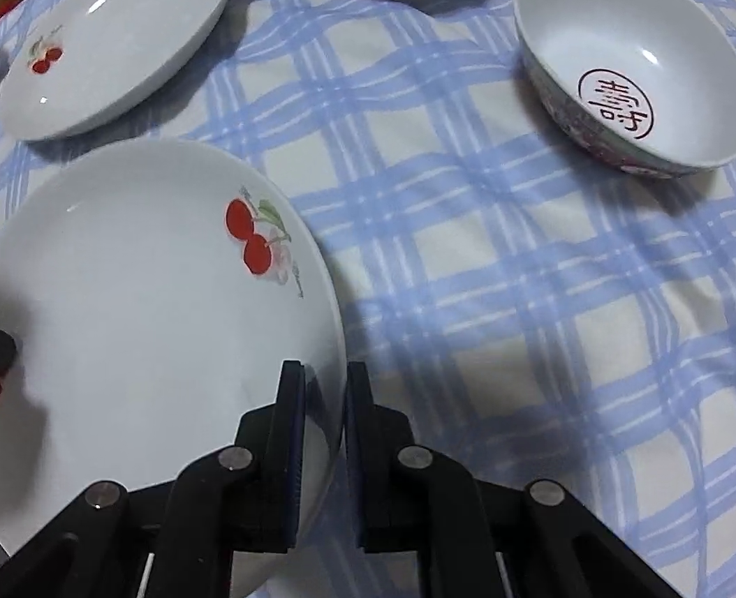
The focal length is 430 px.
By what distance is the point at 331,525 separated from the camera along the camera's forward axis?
0.463 feet

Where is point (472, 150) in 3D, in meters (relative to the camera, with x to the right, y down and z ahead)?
(0.044, -0.060, 0.166)

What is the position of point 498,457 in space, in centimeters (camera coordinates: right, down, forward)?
(4.7, 5.6, 14.1)

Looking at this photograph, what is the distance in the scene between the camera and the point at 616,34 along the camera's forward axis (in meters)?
0.16

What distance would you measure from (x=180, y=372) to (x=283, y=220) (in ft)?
0.23

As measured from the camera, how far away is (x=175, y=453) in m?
0.14

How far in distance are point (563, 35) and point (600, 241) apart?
0.10 meters

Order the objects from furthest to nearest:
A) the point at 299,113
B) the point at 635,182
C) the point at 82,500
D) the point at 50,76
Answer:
the point at 50,76 → the point at 299,113 → the point at 635,182 → the point at 82,500

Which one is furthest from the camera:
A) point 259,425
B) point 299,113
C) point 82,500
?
point 299,113

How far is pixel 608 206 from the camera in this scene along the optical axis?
0.15 metres

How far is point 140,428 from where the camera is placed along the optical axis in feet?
0.47

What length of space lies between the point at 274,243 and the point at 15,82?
0.857ft

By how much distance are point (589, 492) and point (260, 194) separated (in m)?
0.16

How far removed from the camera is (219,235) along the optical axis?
0.490 feet

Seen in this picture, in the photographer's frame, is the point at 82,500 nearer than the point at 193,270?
Yes

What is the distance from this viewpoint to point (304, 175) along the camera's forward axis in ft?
0.57

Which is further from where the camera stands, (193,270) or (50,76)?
(50,76)

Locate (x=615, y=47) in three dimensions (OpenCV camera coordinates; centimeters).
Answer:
(12.7, -11.9, 16.1)

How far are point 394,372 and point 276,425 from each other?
70 millimetres

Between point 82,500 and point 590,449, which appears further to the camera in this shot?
point 590,449

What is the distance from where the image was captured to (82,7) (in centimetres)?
21.9

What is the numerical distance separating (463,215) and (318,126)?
0.243 feet

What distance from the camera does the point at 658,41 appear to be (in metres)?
0.15
